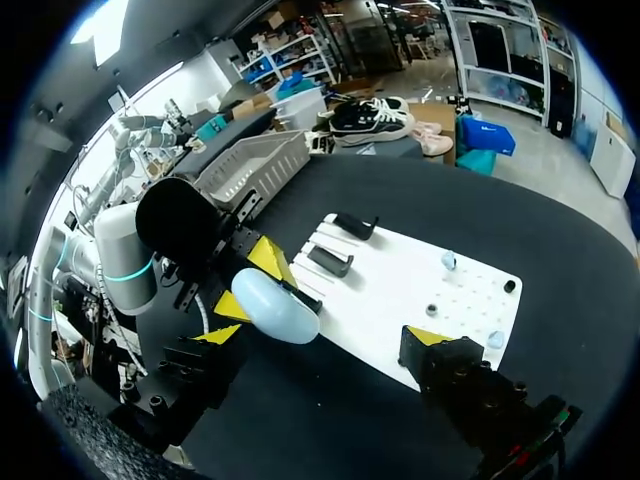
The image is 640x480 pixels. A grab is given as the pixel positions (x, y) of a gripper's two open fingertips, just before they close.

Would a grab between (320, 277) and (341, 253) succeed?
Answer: Yes

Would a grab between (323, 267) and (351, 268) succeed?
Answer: No

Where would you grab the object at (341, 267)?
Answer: [[324, 280], [342, 253]]

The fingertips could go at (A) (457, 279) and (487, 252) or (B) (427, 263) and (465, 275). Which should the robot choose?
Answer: B

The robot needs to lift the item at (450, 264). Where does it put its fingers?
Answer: [[431, 265], [461, 273]]

